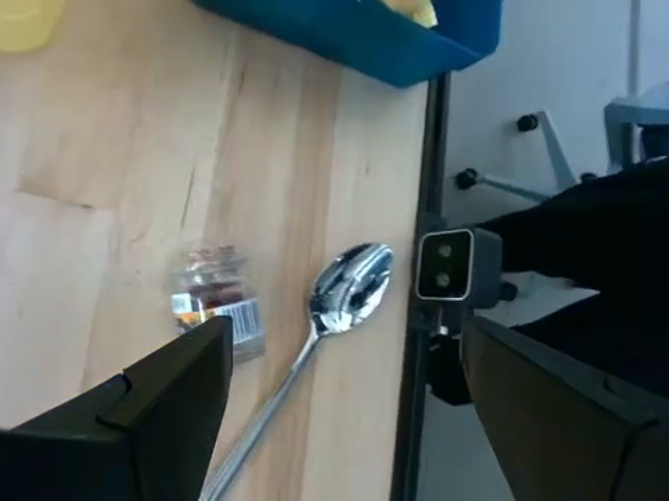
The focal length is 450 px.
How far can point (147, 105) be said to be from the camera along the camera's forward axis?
0.234 meters

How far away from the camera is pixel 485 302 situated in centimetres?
26.5

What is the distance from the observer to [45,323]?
0.203m

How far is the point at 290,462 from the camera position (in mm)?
253

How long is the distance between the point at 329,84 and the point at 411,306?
15.4 cm

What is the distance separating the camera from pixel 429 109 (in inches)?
12.86

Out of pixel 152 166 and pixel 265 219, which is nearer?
pixel 152 166

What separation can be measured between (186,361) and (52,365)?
167 mm

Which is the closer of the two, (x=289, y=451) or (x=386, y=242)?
(x=289, y=451)

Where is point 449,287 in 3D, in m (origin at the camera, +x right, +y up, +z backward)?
(0.068, -0.022, -0.272)

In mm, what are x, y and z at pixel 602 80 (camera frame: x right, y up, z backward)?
(1093, 698, -1895)

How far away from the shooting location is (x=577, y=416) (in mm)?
70

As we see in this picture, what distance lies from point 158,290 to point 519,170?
1.593m

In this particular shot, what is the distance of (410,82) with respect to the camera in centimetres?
30.6

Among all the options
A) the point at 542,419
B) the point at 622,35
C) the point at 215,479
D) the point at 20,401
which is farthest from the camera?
the point at 622,35

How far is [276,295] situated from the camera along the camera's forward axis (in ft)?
0.849

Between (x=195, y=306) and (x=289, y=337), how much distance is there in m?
0.072

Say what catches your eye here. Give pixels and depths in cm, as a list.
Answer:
- spoon (335, 309): 26.2 cm
- spice jar (218, 295): 20.6 cm
